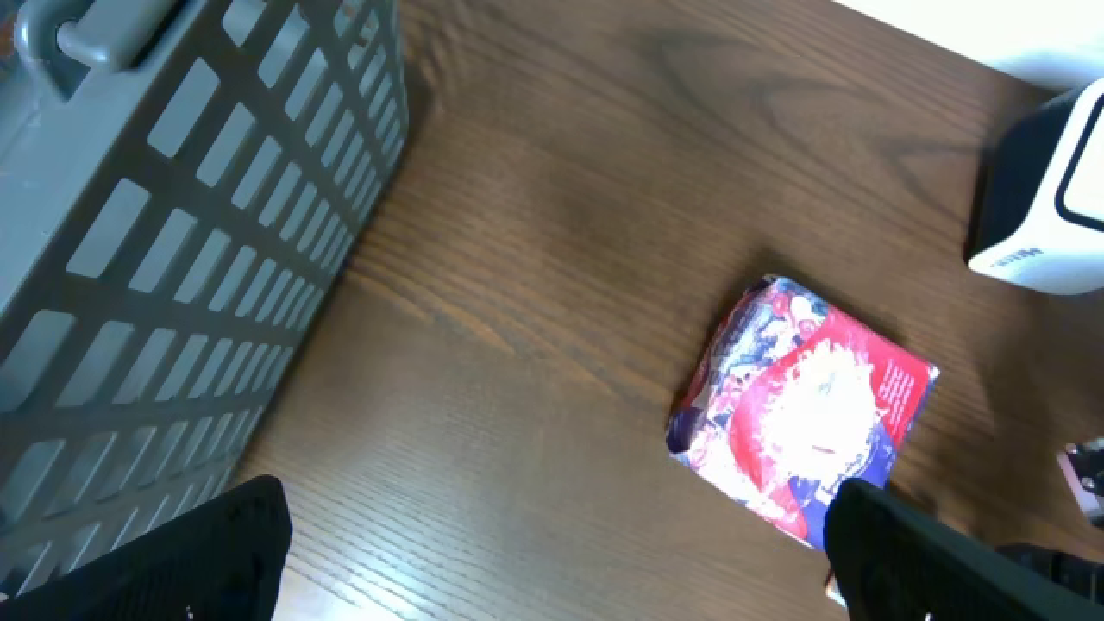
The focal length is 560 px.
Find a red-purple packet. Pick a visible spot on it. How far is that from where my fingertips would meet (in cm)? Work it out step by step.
Where the fingertips would meet: at (550, 510), depth ≈ 9.5 cm
Red-purple packet: at (802, 402), depth ≈ 32.2 cm
Forward = object depth - fingertip depth = 32.2 - 9.5 = 22.7 cm
Right of the fingertips ≈ 14.4 cm
Down from the fingertips ≈ 1.9 cm
Total distance = √(forward² + right² + down²) = √(22.7² + 14.4² + 1.9²) = 26.9 cm
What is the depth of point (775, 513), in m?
0.32
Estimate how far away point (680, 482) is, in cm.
37.4
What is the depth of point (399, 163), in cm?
39.6
